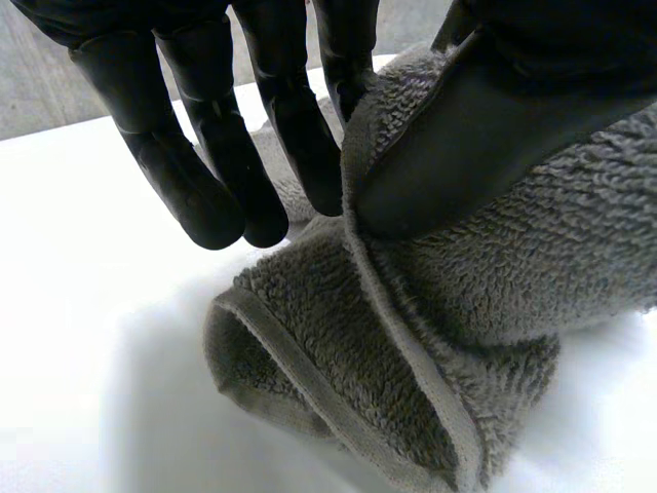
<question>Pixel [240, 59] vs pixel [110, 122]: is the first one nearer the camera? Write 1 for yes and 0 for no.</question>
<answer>0</answer>
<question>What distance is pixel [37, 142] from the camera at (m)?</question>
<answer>About 0.51 meters.</answer>
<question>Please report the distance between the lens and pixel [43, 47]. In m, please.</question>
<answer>About 0.54 meters.</answer>
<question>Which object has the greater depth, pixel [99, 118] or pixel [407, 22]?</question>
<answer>Pixel [407, 22].</answer>
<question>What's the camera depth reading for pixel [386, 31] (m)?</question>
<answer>About 0.90 meters.</answer>
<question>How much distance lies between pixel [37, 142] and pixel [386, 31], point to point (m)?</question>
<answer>About 0.72 meters.</answer>
